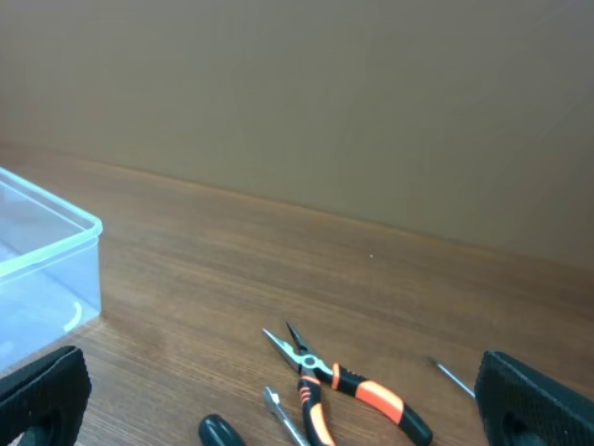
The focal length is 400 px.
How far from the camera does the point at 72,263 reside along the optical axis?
0.320 meters

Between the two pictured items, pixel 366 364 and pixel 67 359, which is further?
pixel 366 364

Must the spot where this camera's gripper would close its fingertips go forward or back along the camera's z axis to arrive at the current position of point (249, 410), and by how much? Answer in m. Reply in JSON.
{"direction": "forward", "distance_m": 0.214}

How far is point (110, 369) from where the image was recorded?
0.328 metres

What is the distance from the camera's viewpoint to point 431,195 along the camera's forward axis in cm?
59.9

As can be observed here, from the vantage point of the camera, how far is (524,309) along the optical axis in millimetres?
472

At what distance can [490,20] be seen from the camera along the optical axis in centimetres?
48.9

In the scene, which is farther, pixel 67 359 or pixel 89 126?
pixel 89 126

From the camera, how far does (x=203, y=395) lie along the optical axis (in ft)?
1.039

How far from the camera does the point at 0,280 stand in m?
0.271

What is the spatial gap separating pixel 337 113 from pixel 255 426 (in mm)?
438

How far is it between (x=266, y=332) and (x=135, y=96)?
0.509 metres

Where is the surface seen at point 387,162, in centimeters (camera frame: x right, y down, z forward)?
(13.4, -8.9, 59.9)

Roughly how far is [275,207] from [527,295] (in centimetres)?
37.2

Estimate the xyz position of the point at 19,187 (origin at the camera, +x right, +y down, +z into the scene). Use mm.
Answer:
(-288, -37, 403)

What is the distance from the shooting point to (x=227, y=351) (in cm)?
36.2

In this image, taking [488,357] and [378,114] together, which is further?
[378,114]

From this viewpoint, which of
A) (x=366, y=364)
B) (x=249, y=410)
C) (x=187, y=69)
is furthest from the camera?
(x=187, y=69)

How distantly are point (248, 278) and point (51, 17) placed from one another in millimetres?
596

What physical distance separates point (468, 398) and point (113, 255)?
410 mm

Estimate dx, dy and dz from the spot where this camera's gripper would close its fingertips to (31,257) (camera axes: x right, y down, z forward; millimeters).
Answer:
(-192, -9, 192)

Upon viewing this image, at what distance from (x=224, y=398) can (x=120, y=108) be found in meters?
0.580

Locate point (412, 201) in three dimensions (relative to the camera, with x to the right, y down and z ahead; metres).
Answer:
(0.174, -0.033, 0.612)

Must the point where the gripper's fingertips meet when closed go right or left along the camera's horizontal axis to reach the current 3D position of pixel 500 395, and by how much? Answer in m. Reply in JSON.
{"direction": "right", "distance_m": 0.047}

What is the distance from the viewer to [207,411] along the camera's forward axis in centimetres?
30.3

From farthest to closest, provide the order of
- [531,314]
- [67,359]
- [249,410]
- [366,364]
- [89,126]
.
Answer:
1. [89,126]
2. [531,314]
3. [366,364]
4. [249,410]
5. [67,359]

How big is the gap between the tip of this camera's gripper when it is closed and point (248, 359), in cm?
27.8
